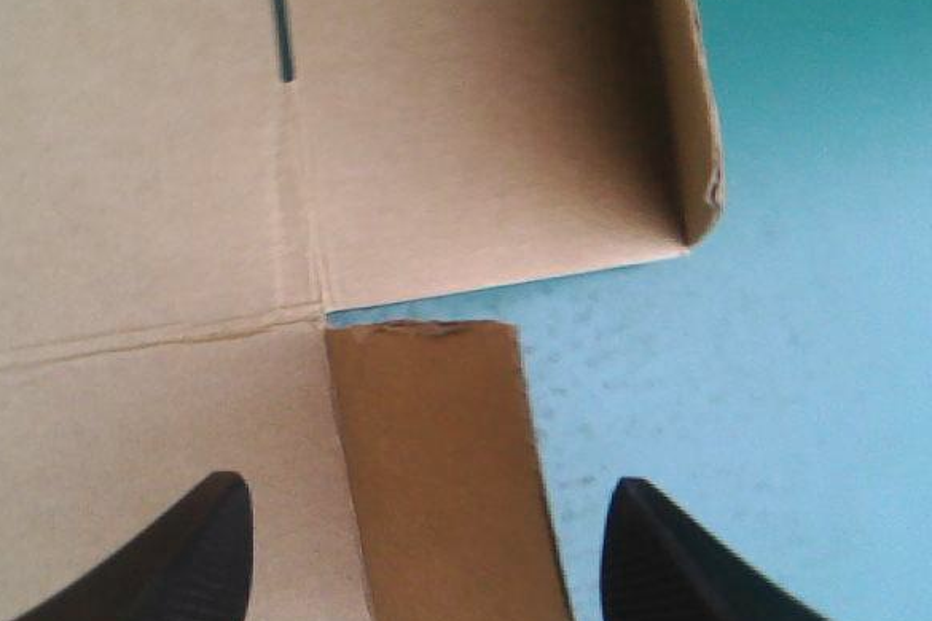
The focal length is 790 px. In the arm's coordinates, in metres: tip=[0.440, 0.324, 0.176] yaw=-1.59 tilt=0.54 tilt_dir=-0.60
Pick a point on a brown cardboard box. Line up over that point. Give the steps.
Brown cardboard box: at (147, 214)
Where the gripper would land: (317, 470)
Gap right in the picture ≈ -0.044 m
Gap up in the picture ≈ 0.065 m
Picture right, in the arm's axes = (cos(yaw), sin(yaw)) = (cos(-1.59), sin(-1.59)) = (-0.019, -1.000)
Picture up, in the arm's axes = (-sin(yaw), cos(yaw)) = (1.000, -0.019)
Move = gap right × picture right + gap up × picture up = -0.044 × (-0.019, -1.000) + 0.065 × (1.000, -0.019) = (0.066, 0.043) m
Goal = tip + move = (0.440, 0.324) + (0.066, 0.043) = (0.506, 0.367) m
Length of the move = √(0.066² + 0.043²) = 0.079 m
Lined up before the move (within 0.02 m)? 0.079 ≥ 0.02, so no
